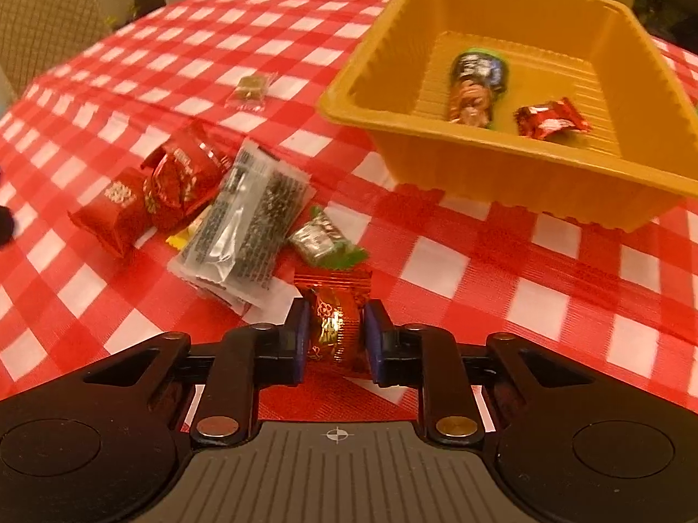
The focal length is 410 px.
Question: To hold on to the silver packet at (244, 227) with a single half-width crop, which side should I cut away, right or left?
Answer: right

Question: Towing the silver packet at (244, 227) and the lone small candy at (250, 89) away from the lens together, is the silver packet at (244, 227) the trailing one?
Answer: yes

